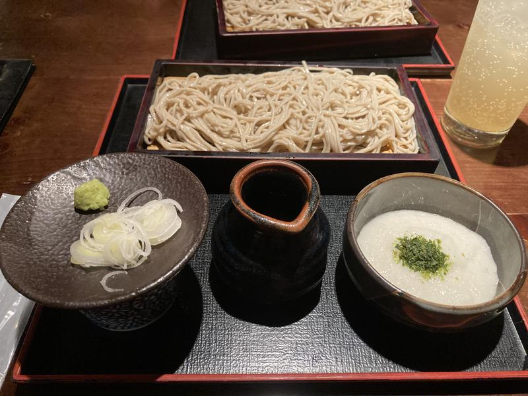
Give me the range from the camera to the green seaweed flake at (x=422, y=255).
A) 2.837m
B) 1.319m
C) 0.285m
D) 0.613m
C
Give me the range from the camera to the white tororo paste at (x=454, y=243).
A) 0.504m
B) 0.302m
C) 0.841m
B
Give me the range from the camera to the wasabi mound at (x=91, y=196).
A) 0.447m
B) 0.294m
B
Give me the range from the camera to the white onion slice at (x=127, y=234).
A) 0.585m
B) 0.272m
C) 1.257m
B
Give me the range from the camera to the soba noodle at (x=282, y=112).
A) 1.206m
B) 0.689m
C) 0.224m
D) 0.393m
D
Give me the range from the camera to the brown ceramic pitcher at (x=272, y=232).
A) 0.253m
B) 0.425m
A
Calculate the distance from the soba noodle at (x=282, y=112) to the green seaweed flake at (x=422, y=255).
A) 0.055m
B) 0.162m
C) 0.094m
B
